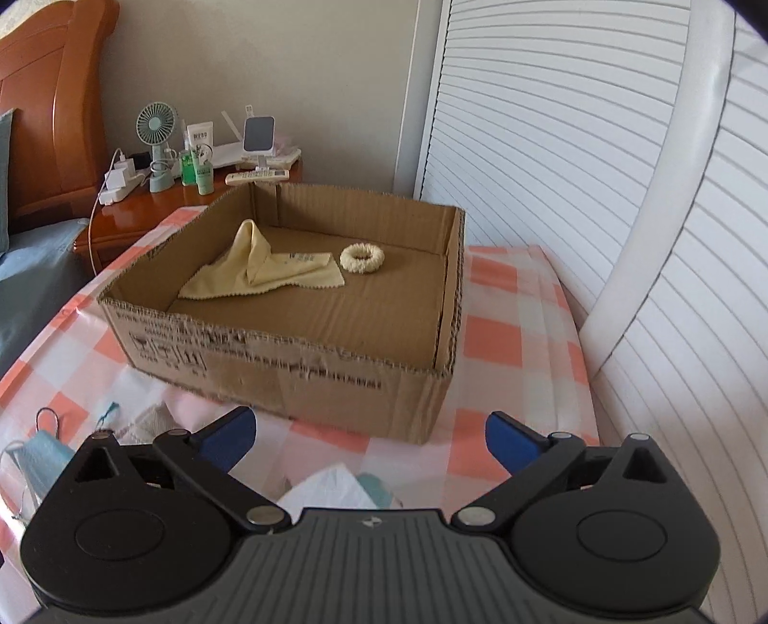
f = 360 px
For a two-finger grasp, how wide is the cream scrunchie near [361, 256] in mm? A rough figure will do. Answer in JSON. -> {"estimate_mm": 44}
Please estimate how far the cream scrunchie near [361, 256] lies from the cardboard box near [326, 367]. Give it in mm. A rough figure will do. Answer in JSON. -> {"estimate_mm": 203}
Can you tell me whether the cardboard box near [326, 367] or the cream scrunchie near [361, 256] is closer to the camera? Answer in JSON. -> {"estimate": "cardboard box"}
